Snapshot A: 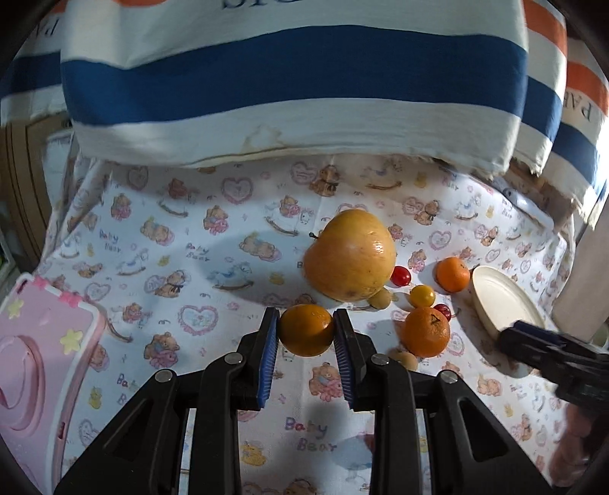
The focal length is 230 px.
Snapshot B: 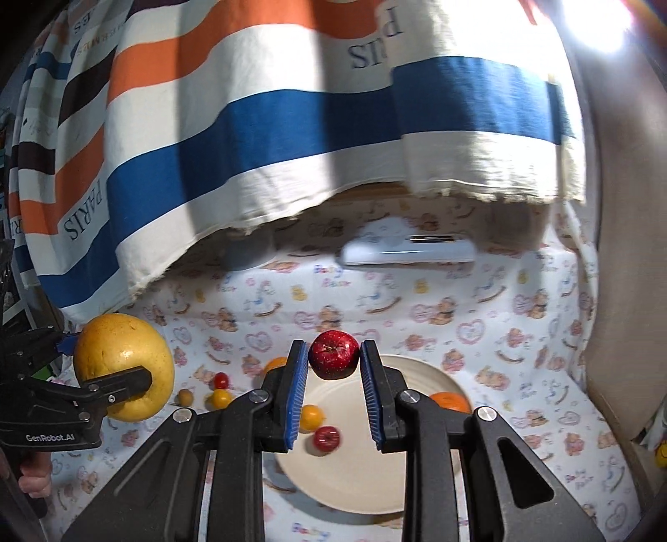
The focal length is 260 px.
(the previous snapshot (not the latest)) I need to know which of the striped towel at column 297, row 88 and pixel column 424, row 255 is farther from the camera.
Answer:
pixel column 424, row 255
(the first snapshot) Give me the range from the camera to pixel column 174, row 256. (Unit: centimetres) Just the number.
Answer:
23.5
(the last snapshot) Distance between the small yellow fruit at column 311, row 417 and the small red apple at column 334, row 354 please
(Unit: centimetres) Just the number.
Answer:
14.3
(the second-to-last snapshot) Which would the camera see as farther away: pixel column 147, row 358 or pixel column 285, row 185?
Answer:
pixel column 285, row 185
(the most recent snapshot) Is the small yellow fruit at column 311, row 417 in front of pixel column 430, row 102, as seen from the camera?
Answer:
no
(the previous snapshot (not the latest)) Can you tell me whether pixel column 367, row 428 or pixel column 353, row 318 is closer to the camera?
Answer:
pixel column 367, row 428
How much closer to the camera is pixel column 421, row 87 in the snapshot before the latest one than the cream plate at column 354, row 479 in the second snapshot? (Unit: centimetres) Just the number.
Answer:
5.1
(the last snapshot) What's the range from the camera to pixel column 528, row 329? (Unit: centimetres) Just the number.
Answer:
24.2
